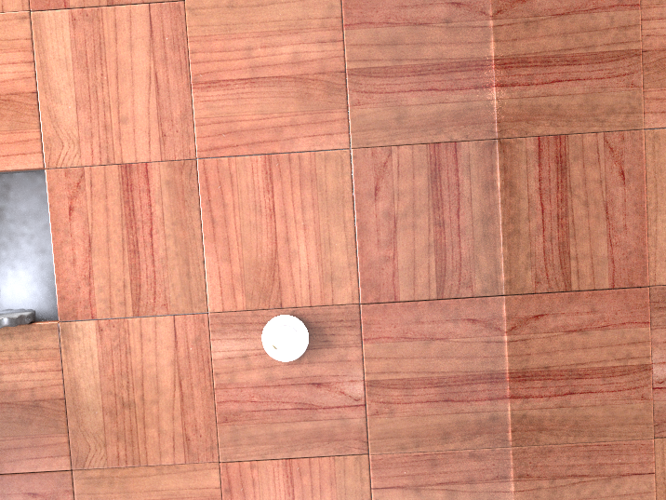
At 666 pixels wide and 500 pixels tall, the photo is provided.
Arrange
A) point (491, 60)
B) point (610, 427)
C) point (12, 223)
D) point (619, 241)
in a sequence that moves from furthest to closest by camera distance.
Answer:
point (12, 223) > point (491, 60) > point (610, 427) > point (619, 241)

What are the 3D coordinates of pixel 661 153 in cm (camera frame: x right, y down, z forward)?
(32, -10, 82)

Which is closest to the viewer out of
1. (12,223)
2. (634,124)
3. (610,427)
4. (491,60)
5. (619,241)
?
(634,124)

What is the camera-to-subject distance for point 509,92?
1.53 metres

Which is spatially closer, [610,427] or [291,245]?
[610,427]

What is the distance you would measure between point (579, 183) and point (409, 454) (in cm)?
81

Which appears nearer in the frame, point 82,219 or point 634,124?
point 634,124

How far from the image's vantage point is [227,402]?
1.72 m

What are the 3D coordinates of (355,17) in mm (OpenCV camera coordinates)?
(45, -464, 1671)

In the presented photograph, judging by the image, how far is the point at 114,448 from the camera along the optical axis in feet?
5.67

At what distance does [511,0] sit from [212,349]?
0.89 m

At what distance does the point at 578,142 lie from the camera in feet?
3.63

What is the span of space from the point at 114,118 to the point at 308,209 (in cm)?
44

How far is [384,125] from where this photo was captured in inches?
66.1

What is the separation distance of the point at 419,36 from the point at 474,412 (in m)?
0.77

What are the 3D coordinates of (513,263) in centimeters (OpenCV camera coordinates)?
(34, 3, 157)

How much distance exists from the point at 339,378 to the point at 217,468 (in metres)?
0.33

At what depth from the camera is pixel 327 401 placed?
5.62ft

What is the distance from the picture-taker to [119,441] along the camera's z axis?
5.66 feet

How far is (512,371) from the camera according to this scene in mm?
1650

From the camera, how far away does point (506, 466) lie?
5.60 feet

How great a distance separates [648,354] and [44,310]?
4.49 ft

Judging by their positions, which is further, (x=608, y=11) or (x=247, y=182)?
(x=247, y=182)
